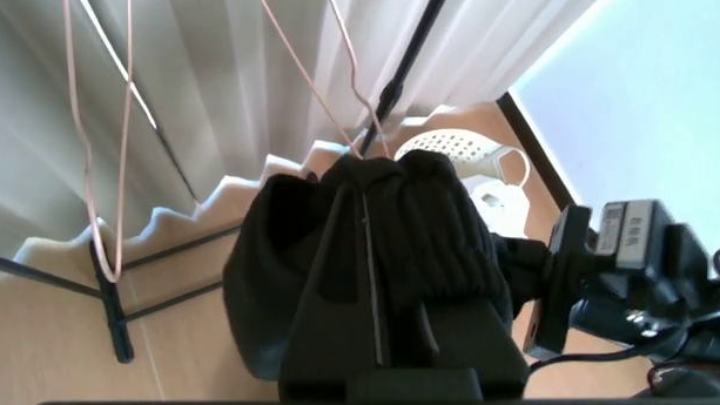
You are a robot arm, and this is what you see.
| farther item, the surface at (593, 109) vs the surface at (706, 164) | The surface at (593, 109). |
| the surface at (13, 378) distance from viewpoint | 108.0 centimeters. |
| the surface at (89, 345) depth from viewpoint | 114.8 centimeters. |
| measured depth of the surface at (208, 336) | 122.7 centimeters. |
| less depth (the surface at (46, 349) vs the surface at (547, 187)) | The surface at (46, 349). |
| d(the surface at (593, 109), the surface at (547, 187)) | 39.5 centimeters. |
| est. distance the surface at (706, 164) to the surface at (208, 336) | 160.4 centimeters. |
| true distance the surface at (13, 378) to the surface at (46, 349) | 9.9 centimeters. |
